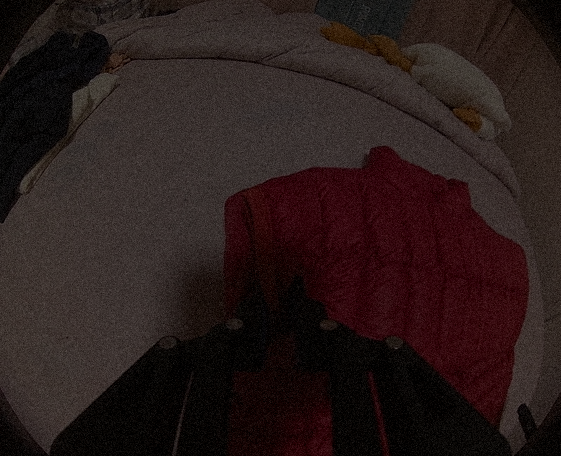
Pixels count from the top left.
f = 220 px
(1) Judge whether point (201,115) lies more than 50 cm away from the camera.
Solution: no
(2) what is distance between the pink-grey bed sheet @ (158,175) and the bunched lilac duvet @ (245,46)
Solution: A straight line from the pink-grey bed sheet @ (158,175) to the bunched lilac duvet @ (245,46) would be 37.1 cm long.
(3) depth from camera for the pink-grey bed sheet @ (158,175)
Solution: The pink-grey bed sheet @ (158,175) appears at a camera distance of 18.6 cm.
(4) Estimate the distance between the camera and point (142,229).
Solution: The distance from the camera to point (142,229) is 15.8 cm.
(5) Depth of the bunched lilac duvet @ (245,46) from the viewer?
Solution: Measured from the camera, the bunched lilac duvet @ (245,46) is 33.0 cm away.
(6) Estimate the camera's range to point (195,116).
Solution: The image puts point (195,116) at a depth of 23.8 cm.
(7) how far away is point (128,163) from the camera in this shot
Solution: The z-distance from the camera to point (128,163) is 18.5 cm.
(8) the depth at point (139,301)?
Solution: In this image, the depth of point (139,301) is roughly 13.0 cm.
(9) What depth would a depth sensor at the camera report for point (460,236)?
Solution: From where the picture was taken, point (460,236) is about 13.9 cm away.
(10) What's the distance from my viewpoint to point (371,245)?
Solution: The camera sees point (371,245) at a depth of 11.6 cm.
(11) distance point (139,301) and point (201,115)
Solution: A straight line from point (139,301) to point (201,115) would be 23.3 cm long.
